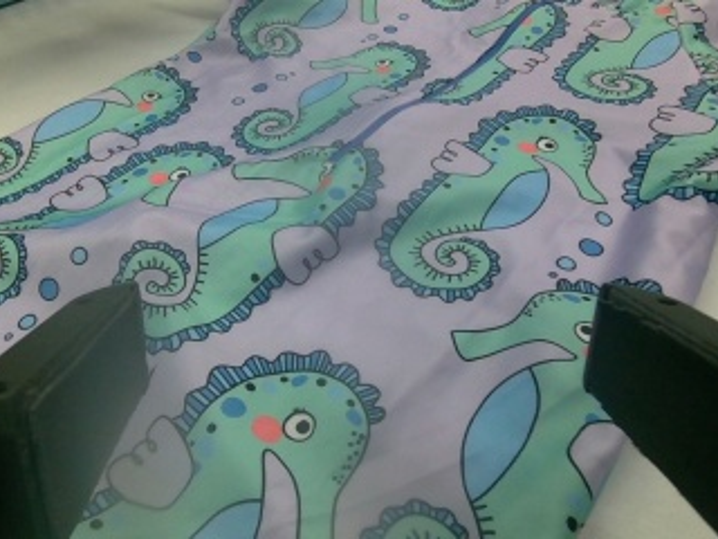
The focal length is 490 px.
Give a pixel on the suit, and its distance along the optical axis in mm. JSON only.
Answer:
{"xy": [384, 225], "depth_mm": 181}

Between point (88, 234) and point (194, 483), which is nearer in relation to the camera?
point (194, 483)

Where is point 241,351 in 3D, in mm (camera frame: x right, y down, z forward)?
(-37, 26, 150)

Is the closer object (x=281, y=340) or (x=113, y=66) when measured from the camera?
(x=281, y=340)

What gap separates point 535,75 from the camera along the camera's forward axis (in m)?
0.247

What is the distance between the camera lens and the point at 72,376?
6.2cm

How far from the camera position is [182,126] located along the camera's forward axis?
0.768ft

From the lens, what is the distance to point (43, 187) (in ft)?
0.669

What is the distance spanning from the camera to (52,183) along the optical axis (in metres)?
0.206

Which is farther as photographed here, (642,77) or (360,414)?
(642,77)

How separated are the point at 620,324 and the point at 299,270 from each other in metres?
0.104

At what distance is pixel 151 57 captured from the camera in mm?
279

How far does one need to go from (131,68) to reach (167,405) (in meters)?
0.220

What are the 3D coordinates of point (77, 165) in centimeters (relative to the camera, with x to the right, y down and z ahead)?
(-12.9, -4.8, 21.3)

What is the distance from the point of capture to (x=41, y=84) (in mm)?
265

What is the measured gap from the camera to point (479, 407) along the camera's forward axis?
138mm

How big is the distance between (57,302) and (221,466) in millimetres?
86

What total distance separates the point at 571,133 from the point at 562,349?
11.7 centimetres
